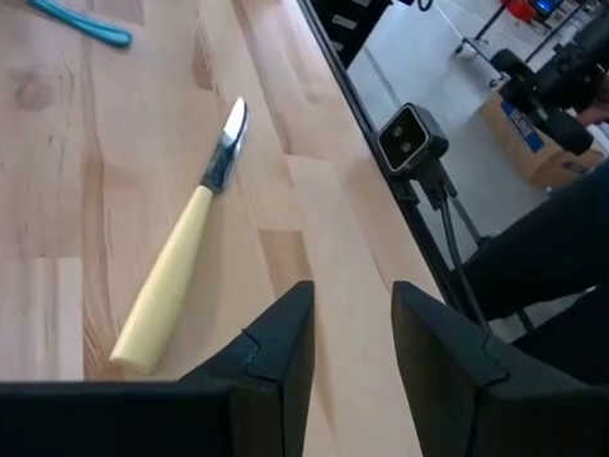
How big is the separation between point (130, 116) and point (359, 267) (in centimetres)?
17.4

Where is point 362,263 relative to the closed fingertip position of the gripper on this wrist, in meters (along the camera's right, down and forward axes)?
(0.024, 0.003, 0.166)

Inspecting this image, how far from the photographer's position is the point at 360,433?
0.659ft

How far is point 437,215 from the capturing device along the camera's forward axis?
0.328 m

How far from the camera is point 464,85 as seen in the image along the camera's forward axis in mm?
3133

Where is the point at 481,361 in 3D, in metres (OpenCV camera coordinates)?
(0.028, 0.021, 0.064)

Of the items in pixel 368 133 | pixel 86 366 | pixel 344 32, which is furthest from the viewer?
pixel 344 32

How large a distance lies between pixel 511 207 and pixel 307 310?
2473mm

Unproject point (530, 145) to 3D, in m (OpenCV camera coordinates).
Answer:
(1.387, -0.509, 2.450)

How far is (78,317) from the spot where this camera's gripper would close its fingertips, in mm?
131

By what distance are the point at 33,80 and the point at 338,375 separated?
9.44 inches

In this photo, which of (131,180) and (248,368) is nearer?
(248,368)

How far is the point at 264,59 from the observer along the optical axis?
0.376 m

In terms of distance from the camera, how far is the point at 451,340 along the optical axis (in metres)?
0.071

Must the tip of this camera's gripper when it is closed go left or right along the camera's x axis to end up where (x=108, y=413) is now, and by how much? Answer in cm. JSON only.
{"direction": "left", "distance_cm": 3.1}

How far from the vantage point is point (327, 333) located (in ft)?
0.748

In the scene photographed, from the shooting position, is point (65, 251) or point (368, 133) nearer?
point (65, 251)

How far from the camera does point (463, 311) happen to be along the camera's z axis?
292mm

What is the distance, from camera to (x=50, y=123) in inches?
9.04

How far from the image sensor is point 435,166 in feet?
1.070

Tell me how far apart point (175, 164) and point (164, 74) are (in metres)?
0.087

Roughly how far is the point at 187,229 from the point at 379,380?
0.436 feet

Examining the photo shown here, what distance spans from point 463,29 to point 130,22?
408.0 centimetres

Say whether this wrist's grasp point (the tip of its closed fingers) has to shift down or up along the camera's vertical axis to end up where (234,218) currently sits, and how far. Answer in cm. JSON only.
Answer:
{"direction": "up", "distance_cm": 2.6}

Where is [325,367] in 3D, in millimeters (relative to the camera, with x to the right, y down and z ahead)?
(11, 73, 214)

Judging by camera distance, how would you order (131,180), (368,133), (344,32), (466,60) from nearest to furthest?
1. (131,180)
2. (368,133)
3. (344,32)
4. (466,60)

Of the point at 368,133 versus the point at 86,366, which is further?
the point at 368,133
